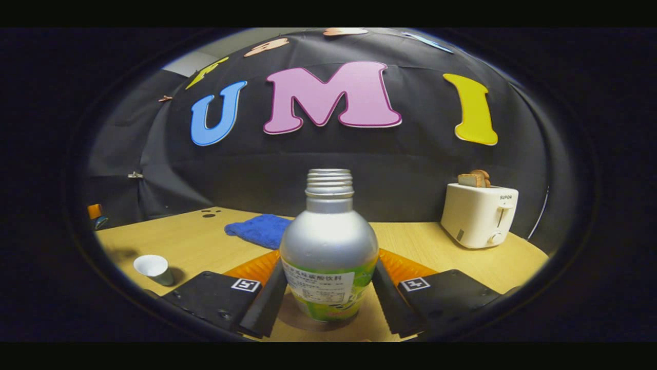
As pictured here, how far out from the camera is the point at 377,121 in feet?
1.28

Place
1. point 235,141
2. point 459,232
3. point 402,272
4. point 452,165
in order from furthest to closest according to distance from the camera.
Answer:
point 235,141 → point 452,165 → point 459,232 → point 402,272

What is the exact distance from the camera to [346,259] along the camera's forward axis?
0.273 feet

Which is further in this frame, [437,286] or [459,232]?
[459,232]

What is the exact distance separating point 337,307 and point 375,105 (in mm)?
477

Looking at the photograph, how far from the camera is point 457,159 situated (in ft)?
1.21

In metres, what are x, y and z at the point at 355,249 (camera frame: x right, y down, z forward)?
(0.015, 0.039, 0.087)

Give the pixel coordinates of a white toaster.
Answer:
(480,216)

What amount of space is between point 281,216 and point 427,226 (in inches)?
19.28

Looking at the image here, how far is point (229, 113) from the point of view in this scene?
0.44 m

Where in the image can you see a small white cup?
(153, 267)

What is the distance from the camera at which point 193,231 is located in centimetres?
36.5

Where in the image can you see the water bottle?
(328,246)

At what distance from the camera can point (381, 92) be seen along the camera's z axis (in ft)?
1.19

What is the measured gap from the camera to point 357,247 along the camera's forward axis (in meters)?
0.09

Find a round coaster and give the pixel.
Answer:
(308,324)

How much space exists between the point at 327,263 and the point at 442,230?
0.48 m

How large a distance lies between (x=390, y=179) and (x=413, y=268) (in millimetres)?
375

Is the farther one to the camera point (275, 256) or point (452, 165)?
point (452, 165)

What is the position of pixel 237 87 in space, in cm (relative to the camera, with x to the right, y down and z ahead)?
(-33.8, -42.3, 41.5)

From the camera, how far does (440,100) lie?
328 mm
